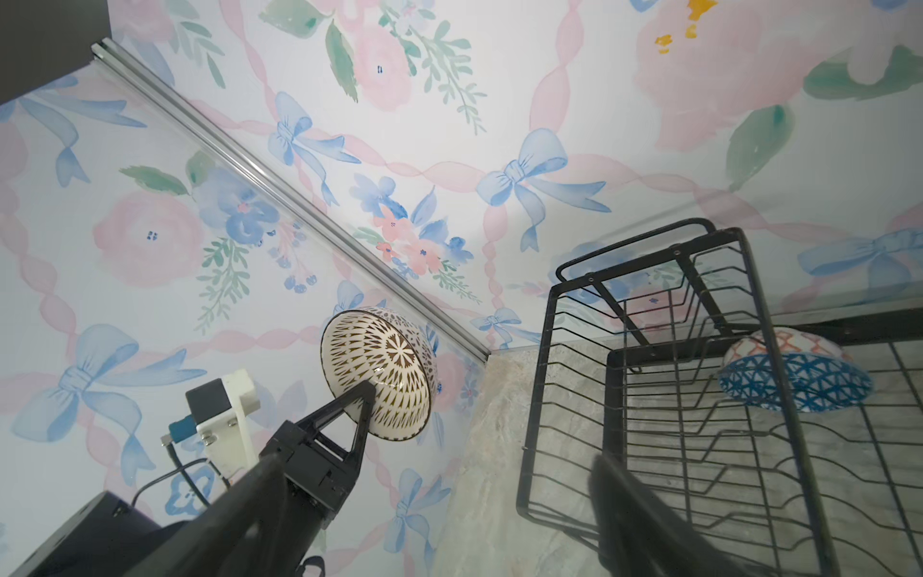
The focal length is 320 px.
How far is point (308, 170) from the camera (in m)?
0.608
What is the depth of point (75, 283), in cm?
45.0
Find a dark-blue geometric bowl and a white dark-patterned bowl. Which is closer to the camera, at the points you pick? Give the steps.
Dark-blue geometric bowl: at (745, 381), depth ≈ 36.2 cm
White dark-patterned bowl: at (373, 347), depth ≈ 31.8 cm
Depths: 31.8 < 36.2
Closer to the camera: white dark-patterned bowl
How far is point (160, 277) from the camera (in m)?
0.514
